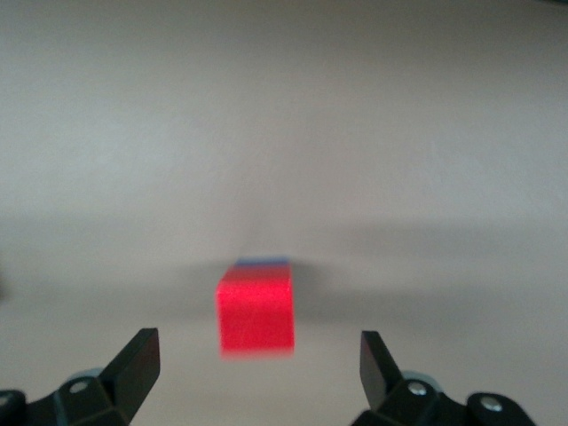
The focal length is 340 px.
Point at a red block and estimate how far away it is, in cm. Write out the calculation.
Position in the image: (256, 316)
Endpoints: (216, 310), (294, 306)
Size in pixels = sqrt((294 - 216)^2 + (310 - 306)^2) = 78 px
True size ≈ 5.2 cm
Depth = focal length * true size / size in pixels = 340 * 5.2 / 78 = 22.7 cm
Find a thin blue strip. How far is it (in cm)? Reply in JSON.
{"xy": [262, 261], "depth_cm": 31.9}
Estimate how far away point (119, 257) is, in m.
0.318
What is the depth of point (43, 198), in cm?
31.4
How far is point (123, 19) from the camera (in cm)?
30.4
